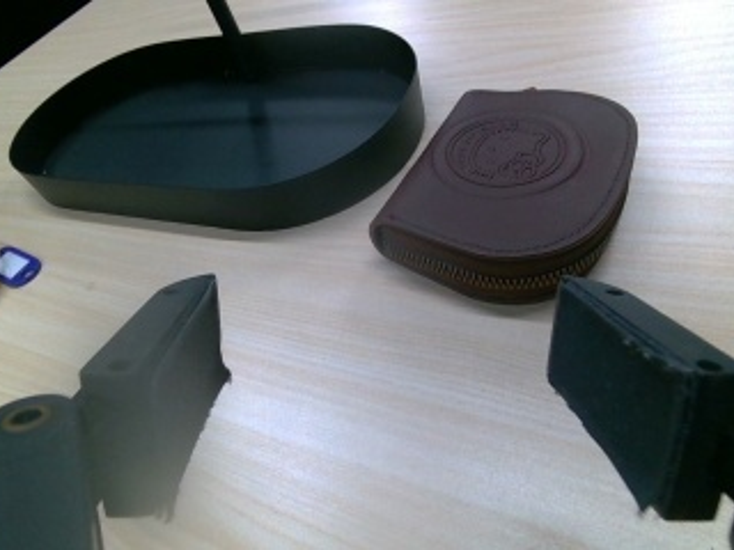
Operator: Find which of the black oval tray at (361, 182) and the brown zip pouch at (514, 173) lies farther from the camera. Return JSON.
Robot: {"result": "black oval tray"}
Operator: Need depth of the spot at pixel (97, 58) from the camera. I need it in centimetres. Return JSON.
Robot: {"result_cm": 48.4}
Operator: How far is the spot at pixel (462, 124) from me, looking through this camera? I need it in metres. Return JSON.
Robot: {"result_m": 0.230}
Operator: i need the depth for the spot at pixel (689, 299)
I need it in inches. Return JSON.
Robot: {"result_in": 7.1}
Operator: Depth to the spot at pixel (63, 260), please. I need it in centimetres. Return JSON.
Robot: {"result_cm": 28.1}
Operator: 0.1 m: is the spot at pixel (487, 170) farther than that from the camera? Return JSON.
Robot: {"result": true}
